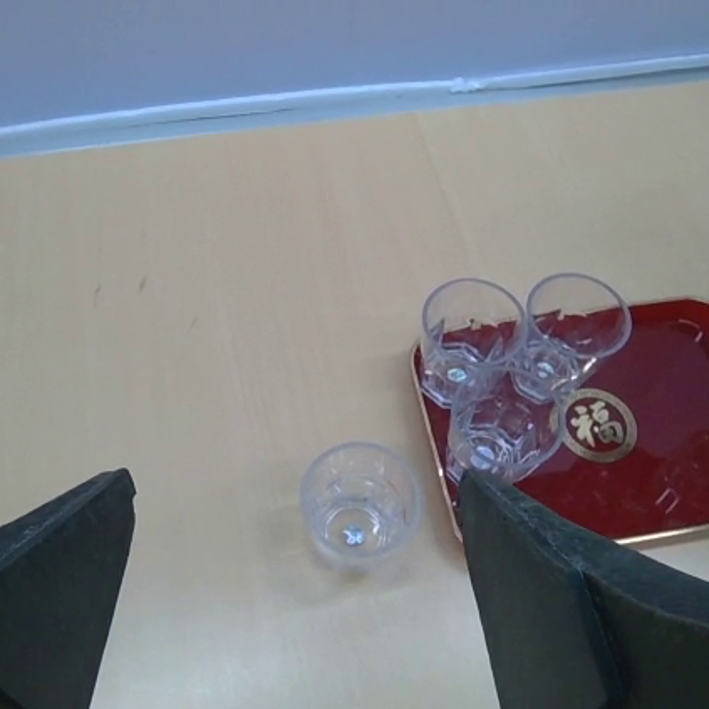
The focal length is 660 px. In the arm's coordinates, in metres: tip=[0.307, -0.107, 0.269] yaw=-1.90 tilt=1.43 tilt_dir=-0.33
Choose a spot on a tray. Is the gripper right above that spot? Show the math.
Tray: at (679, 445)
Going straight down, the gripper lands at: (305, 671)
Offset right in the picture ≈ 0.248 m
Offset up in the picture ≈ 0.139 m
Picture right, in the arm's axes = (cos(yaw), sin(yaw)) = (cos(-1.90), sin(-1.90)) = (-0.323, -0.946)
Picture up, in the arm's axes = (-sin(yaw), cos(yaw)) = (0.946, -0.323)
Move = offset right * picture right + offset up * picture up = 0.248 * (-0.323, -0.946) + 0.139 * (0.946, -0.323) = (0.051, -0.280) m
Target = tip + move = (0.307, -0.107) + (0.051, -0.280) = (0.358, -0.387) m
Distance to move = sqrt(0.051^2 + (-0.280)^2) = 0.285 m
Lined up (within 0.02 m)? 0.285 >= 0.02, so no
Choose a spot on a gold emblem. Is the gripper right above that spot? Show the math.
Gold emblem: at (602, 426)
Going straight down, the gripper lands at: (305, 671)
Offset right in the picture ≈ 0.198 m
Offset up in the picture ≈ 0.152 m
Picture right, in the arm's axes = (cos(yaw), sin(yaw)) = (cos(-1.90), sin(-1.90)) = (-0.323, -0.946)
Picture up, in the arm's axes = (-sin(yaw), cos(yaw)) = (0.946, -0.323)
Move = offset right * picture right + offset up * picture up = 0.198 * (-0.323, -0.946) + 0.152 * (0.946, -0.323) = (0.080, -0.236) m
Target = tip + move = (0.307, -0.107) + (0.080, -0.236) = (0.387, -0.343) m
Distance to move = sqrt(0.080^2 + (-0.236)^2) = 0.249 m
Lined up (within 0.02 m)? 0.249 >= 0.02, so no
